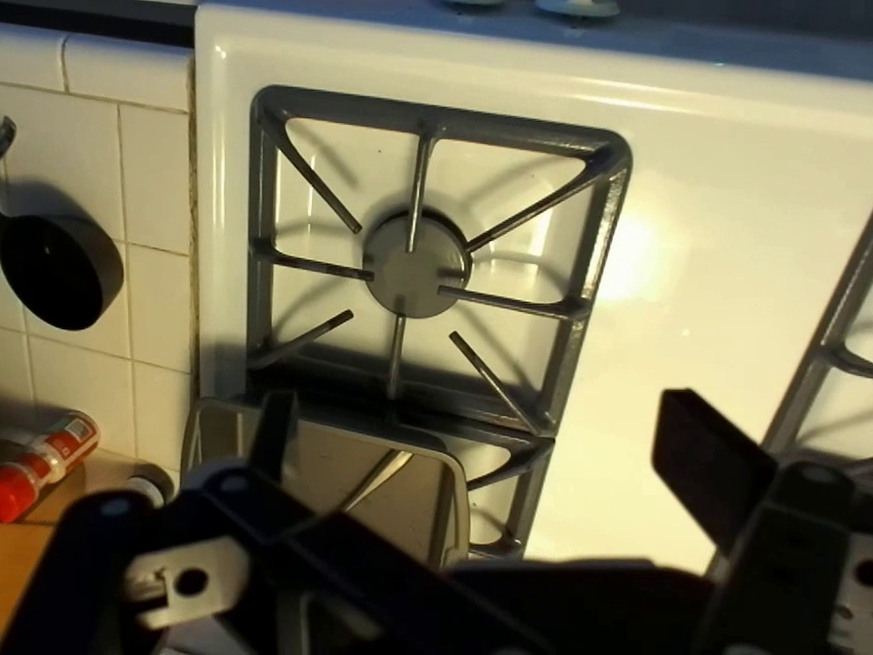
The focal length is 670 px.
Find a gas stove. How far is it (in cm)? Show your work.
Position in the image: (522, 203)
Edge pixels: (199, 259), (825, 300)
Apparent size = √((825 − 199)² + (300 − 259)²) = 627 px
Real size ≈ 45.0 cm
Distance = focal length × real size ÷ apparent size = 670 × 45.0 ÷ 627 = 48.1 cm
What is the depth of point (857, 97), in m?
0.381
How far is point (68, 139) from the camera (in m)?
0.535
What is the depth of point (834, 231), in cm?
41.6
